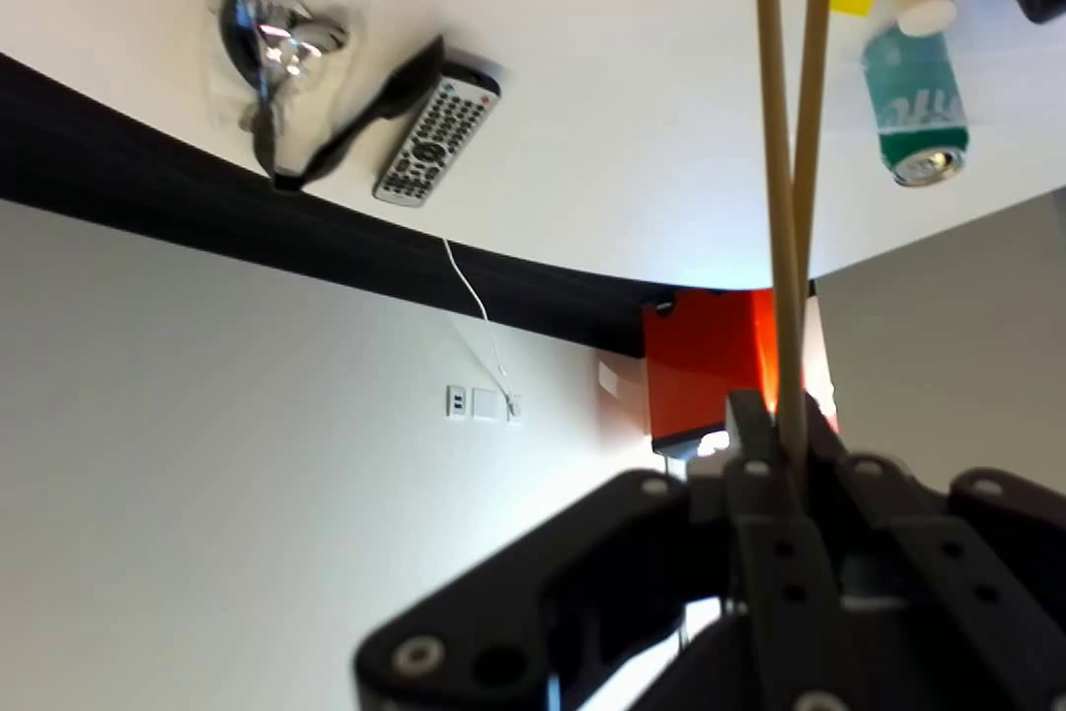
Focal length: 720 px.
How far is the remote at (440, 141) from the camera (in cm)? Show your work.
Actual size ≈ 4.7 cm
Endpoints: (412, 125), (459, 153)
Size in pixels = √((459 - 412)² + (153 - 125)²) = 55 px
Distance = focal length × actual size / size in pixels = 720 × 4.7 / 55 = 61.5 cm
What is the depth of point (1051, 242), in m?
1.823
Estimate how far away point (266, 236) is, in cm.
226.7
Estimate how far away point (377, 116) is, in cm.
58.2
